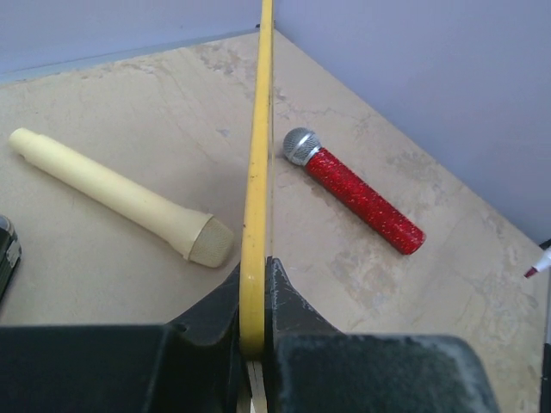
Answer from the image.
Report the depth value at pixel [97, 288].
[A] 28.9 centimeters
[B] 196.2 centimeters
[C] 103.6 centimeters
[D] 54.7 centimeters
[A]
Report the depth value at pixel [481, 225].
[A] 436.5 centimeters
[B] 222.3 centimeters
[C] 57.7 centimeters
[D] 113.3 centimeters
[C]
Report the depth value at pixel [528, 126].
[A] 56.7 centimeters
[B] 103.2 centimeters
[A]
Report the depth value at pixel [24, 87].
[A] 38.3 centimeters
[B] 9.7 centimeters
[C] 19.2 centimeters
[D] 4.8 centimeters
[A]
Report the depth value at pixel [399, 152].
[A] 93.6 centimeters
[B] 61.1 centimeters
[B]
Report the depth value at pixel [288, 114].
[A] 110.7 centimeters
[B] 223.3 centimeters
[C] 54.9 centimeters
[C]
